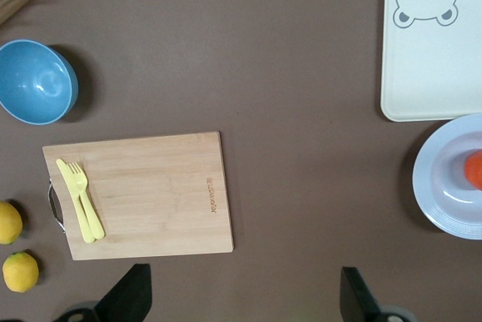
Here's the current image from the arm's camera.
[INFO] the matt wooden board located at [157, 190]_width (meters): 0.322
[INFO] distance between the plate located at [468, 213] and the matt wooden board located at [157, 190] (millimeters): 587
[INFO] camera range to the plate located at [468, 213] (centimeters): 60.5
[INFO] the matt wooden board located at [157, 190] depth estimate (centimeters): 60.5
